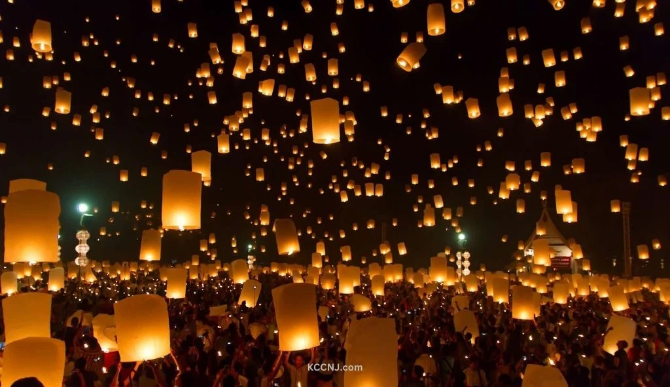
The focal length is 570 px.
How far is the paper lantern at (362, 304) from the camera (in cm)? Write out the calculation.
Endpoints: (350, 303), (371, 303)
Actual span ≈ 35.1 cm
Span in the image = 371 - 350 = 21 px
Depth = focal length * actual span / span in the image = 570 * 35.1 / 21 = 952.7 cm
